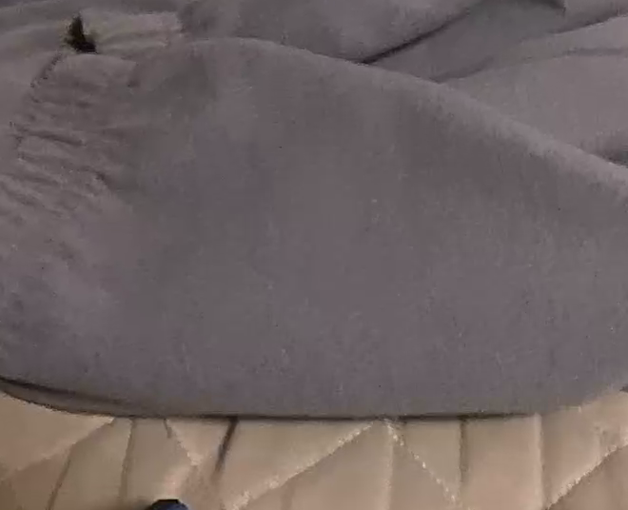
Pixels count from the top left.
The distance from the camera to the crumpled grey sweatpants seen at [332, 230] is 177 mm.
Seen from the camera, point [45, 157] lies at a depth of 188 mm.
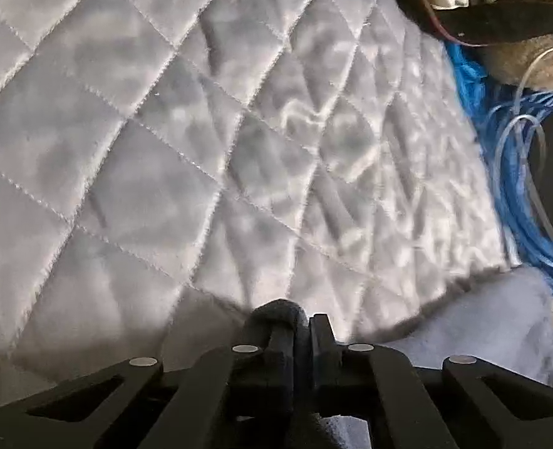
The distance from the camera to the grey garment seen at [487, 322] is 260 mm.
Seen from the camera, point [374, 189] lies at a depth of 251 mm.
